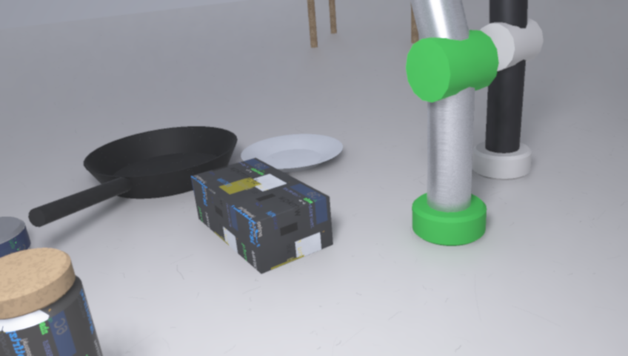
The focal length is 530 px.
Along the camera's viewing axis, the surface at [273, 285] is 54 centimetres out.
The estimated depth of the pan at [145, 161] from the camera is 92 centimetres.
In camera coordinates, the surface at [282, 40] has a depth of 227 centimetres.
